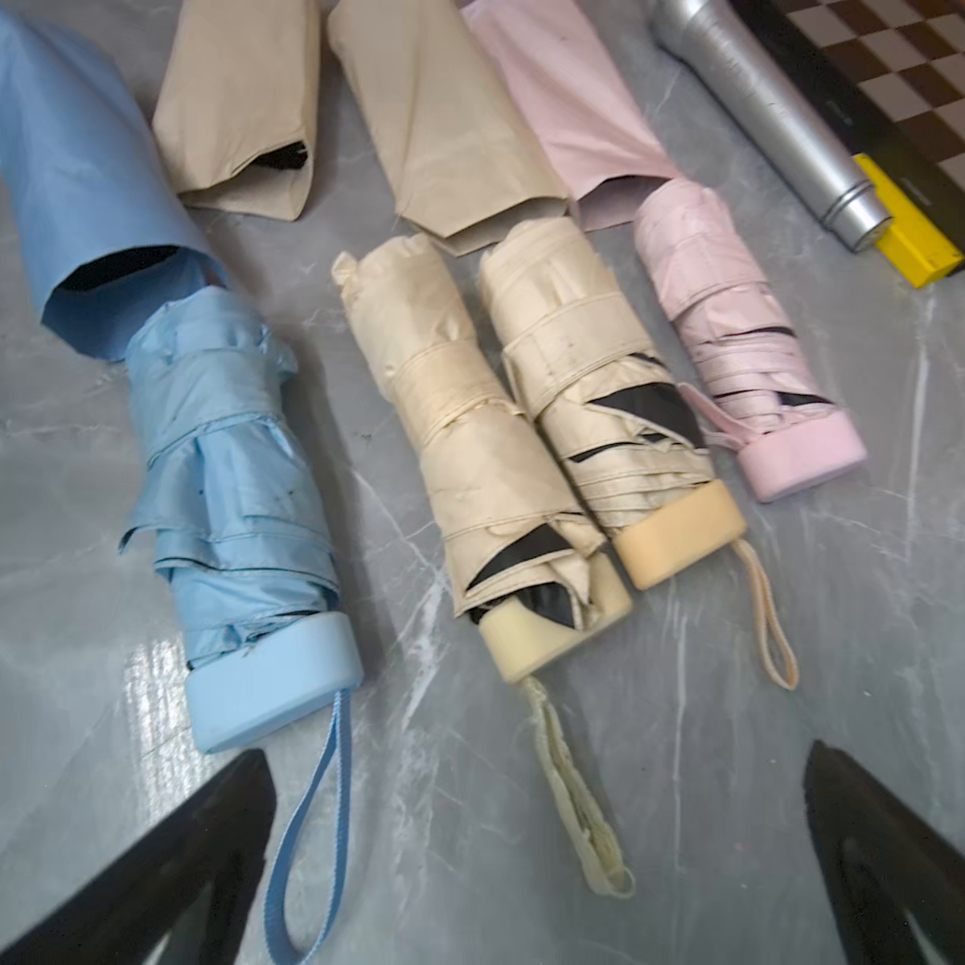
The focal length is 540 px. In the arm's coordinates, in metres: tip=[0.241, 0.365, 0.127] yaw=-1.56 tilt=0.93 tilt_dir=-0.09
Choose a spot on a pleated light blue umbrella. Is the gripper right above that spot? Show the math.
Pleated light blue umbrella: at (239, 497)
Going straight down, the gripper lands at: (502, 772)
Gap right in the picture ≈ -0.096 m
Gap up in the picture ≈ 0.078 m
Picture right, in the arm's axes = (cos(yaw), sin(yaw)) = (cos(-1.56), sin(-1.56)) = (0.011, -1.000)
Picture up, in the arm's axes = (-sin(yaw), cos(yaw)) = (1.000, 0.011)
Move = gap right · picture right + gap up · picture up = -0.096 · (0.011, -1.000) + 0.078 · (1.000, 0.011) = (0.077, 0.097) m
Goal = tip + move = (0.241, 0.365) + (0.077, 0.097) = (0.318, 0.462) m
Length of the move = √(0.077² + 0.097²) = 0.124 m
Lined up (within 0.02 m)? 0.124 ≥ 0.02, so no
